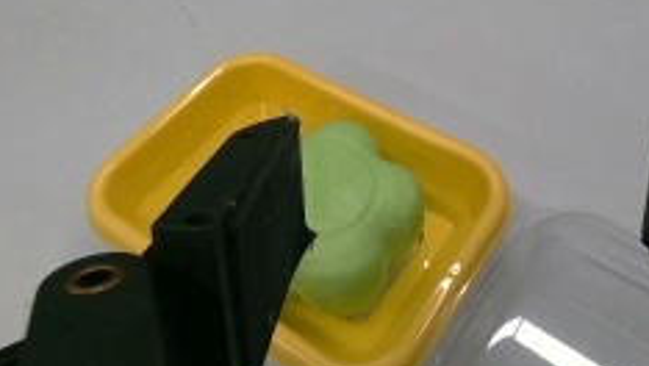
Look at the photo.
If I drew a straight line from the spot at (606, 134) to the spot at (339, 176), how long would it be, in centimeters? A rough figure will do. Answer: Somewhere around 13 centimeters.
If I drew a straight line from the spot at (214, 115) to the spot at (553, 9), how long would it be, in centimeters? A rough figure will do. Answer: Somewhere around 17 centimeters.
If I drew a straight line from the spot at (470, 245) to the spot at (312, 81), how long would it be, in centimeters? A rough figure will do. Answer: Somewhere around 9 centimeters.
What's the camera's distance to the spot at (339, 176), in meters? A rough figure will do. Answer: Around 0.19 meters.
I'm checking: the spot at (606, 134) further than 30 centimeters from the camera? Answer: no
